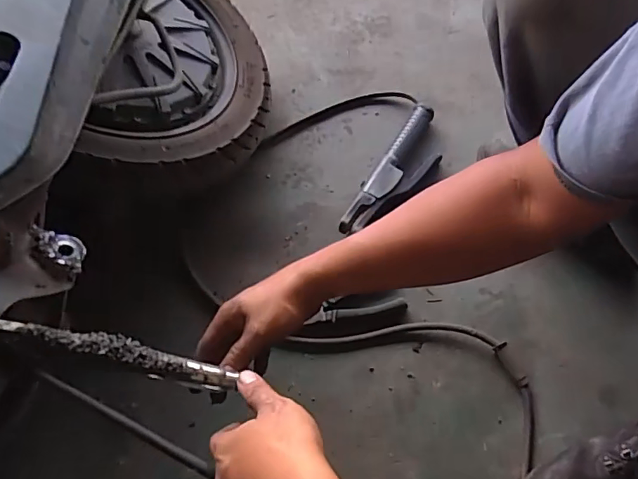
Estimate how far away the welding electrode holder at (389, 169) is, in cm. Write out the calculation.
Endpoints: (431, 108), (345, 234)
Physical size: about 23.9 cm
Size in pixels = sqrt((431 - 345)^2 + (234 - 108)^2) = 153 px
Focal length: about 480 px
Depth = focal length * physical size / size in pixels = 480 * 23.9 / 153 = 75.0 cm
